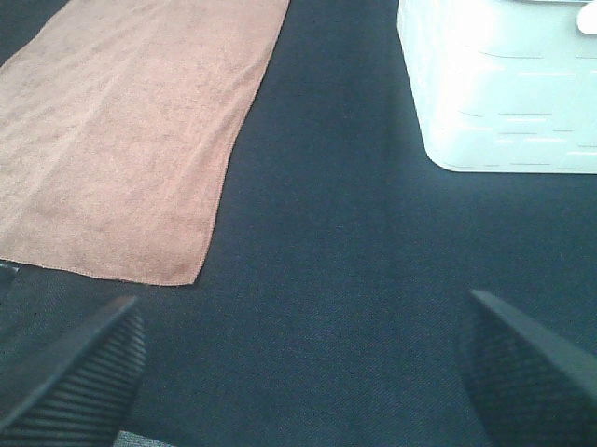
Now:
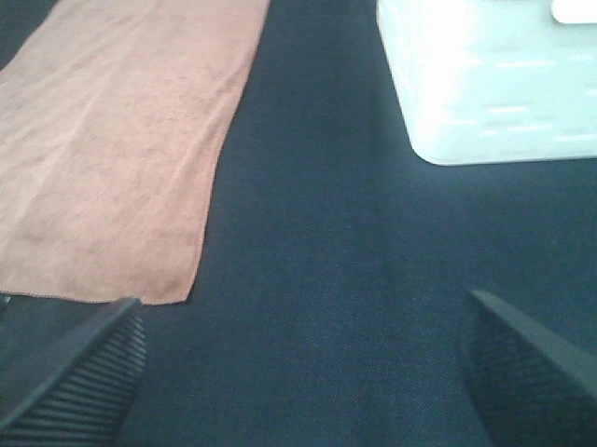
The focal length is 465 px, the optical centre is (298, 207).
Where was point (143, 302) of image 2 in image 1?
[150, 283]
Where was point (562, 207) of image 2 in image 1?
[571, 220]
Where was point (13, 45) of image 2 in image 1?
[35, 23]
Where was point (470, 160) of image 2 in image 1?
[483, 168]
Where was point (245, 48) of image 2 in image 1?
[265, 44]
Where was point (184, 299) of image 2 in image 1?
[191, 282]
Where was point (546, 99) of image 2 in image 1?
[564, 111]
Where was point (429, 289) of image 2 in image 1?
[435, 291]
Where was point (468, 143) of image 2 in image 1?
[483, 151]
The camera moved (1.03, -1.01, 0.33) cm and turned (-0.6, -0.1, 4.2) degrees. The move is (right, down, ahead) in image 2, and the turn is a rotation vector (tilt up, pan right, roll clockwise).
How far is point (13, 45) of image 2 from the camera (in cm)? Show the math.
In image 1: (35, 23)
Lens distortion: small
Without the rotation = (35, 23) rotated by (0.6, 0.1, -4.2) degrees = (22, 37)
Disparity in x = 22 - 13 = 9 px, too small to triangulate
Depth by eye ≈ 63.5 cm
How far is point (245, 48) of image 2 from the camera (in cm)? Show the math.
In image 1: (265, 44)
Lens distortion: small
Without the rotation = (265, 44) rotated by (0.6, 0.1, -4.2) degrees = (254, 41)
Disparity in x = 254 - 245 = 9 px, too small to triangulate
Depth by eye ≈ 61.1 cm
